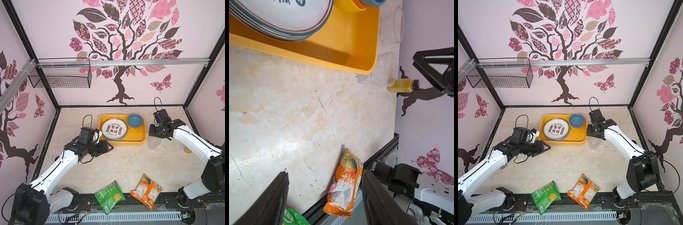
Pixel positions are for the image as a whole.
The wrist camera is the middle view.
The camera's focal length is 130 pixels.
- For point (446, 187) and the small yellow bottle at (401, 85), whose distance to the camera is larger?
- the small yellow bottle at (401, 85)
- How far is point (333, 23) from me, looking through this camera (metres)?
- 0.282 m
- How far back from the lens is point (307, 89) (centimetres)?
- 25.0 cm
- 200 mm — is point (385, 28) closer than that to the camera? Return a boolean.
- false
